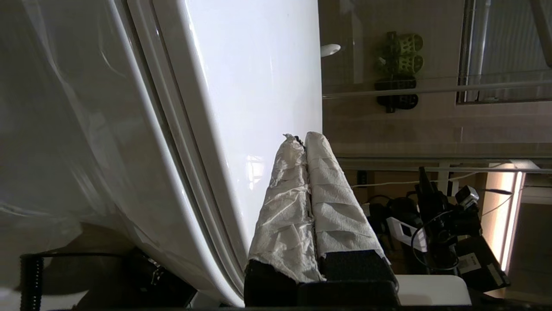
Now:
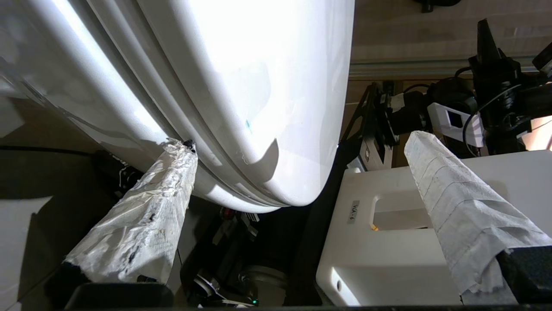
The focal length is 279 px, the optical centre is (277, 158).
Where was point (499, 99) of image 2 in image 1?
[436, 220]
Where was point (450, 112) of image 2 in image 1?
[402, 225]
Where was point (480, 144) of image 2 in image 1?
[425, 249]
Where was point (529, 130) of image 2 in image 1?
[457, 243]
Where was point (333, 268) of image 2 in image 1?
out of view
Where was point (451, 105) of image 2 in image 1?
[403, 220]
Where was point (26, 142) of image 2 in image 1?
[80, 247]
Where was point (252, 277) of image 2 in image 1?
out of view
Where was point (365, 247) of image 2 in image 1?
out of view
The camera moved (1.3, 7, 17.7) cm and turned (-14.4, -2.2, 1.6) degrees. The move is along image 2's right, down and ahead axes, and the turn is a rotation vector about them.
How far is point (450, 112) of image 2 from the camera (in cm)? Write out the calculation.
Match in image 1: (402, 225)
Lens distortion: small
Corrected for the turn = (402, 225) rotated by (14.4, 2.2, -1.6) degrees = (412, 151)
Shift in y = 151 - 112 = 39 px
Pixels from centre = 151 - 158 = -7 px
Depth = (focal length × move down - pixels from centre × move ahead) / shift = (279 × 7 - (-7) × 17.7) / 39 = (1953 - (-123.9)) / 39 = 2076.9 / 39 = 53.3 cm
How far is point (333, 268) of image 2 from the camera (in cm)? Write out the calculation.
Match in image 1: out of view, so can't triangulate
Estimated depth ≈ 31.5 cm
